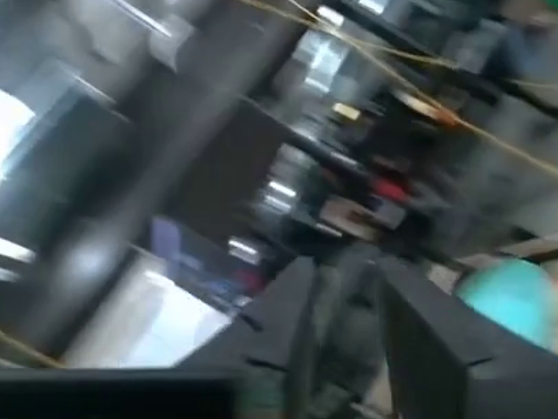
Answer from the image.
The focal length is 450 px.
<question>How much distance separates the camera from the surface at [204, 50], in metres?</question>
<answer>4.016 metres</answer>
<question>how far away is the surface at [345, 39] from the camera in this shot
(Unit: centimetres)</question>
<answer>379.9 centimetres</answer>
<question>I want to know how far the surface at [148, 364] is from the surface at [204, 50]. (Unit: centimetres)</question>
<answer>265.3 centimetres</answer>
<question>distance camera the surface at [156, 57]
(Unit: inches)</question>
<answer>154.9 inches</answer>
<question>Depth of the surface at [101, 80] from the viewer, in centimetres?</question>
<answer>375.4 centimetres</answer>
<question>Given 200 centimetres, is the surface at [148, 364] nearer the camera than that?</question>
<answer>no</answer>
